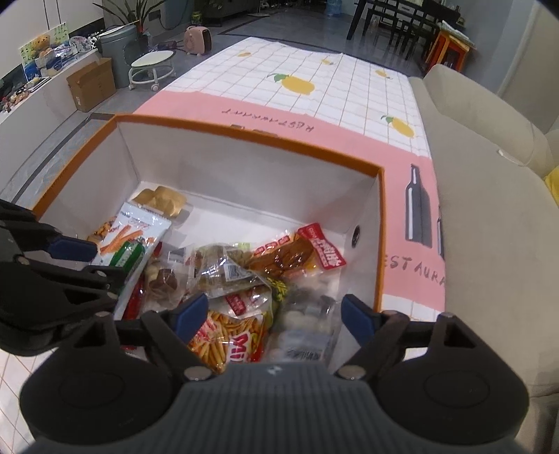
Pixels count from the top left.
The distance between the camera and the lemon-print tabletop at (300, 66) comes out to 23.2 inches.
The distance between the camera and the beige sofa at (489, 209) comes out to 14.9 inches.
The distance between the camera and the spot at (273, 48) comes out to 26.4 inches.
